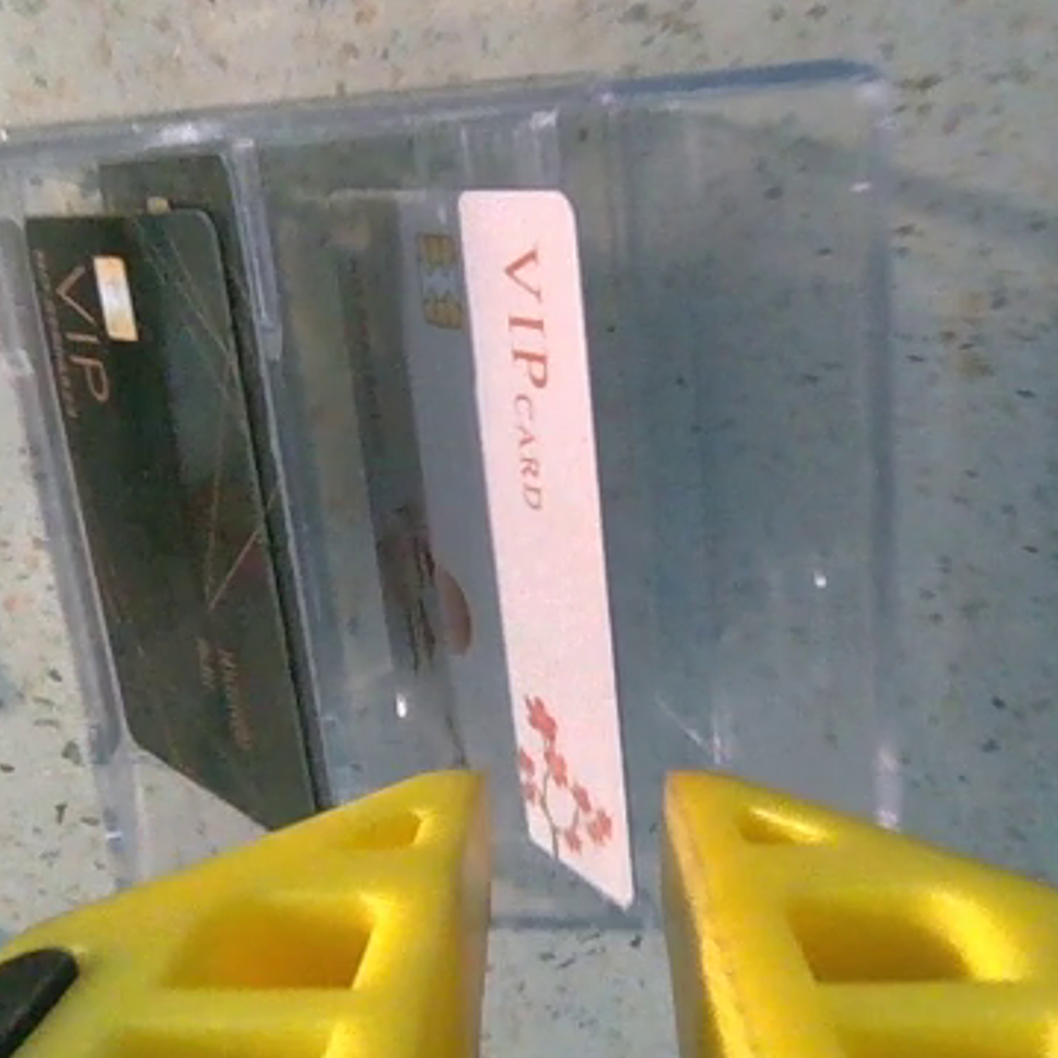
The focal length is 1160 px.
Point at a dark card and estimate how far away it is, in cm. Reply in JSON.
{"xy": [133, 286], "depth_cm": 14.6}
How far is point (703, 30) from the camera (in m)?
0.173
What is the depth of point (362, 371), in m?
0.148
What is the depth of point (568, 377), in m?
0.123
